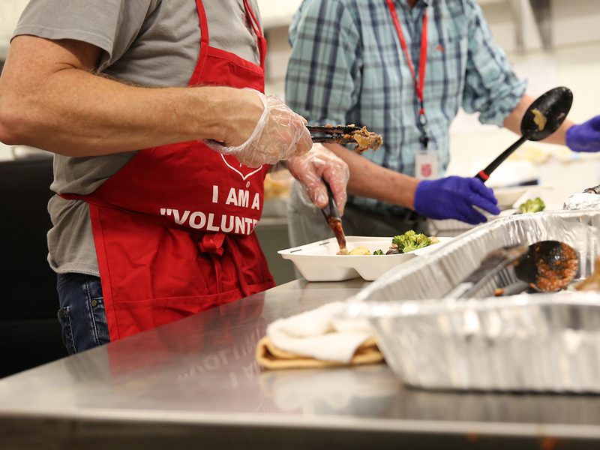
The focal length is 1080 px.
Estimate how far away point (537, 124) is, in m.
2.153
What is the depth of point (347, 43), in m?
2.228
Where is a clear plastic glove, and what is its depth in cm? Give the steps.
Pixel: (272, 136)
Edge pixels: (223, 154), (303, 118)
Span in the image = √((303 − 223)² + (154 − 118)²) = 88 px
True span ≈ 12.5 cm
Distance from the camera = focal length × true span / span in the image = 1080 × 12.5 / 88 = 153.4 cm
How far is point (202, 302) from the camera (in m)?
1.594
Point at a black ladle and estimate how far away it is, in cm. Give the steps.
Pixel: (522, 269)
Edge pixels: (445, 296), (577, 257)
Span in the image = √((577 − 445)² + (296 − 257)²) = 138 px
True span ≈ 16.3 cm
Distance from the camera = focal length × true span / span in the image = 1080 × 16.3 / 138 = 127.6 cm
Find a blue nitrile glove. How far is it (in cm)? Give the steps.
Pixel: (454, 199)
Edge pixels: (415, 196), (497, 202)
Span in the image = √((497 − 415)² + (202 − 196)²) = 82 px
True span ≈ 16.2 cm
Distance from the camera = focal length × true span / span in the image = 1080 × 16.2 / 82 = 213.4 cm
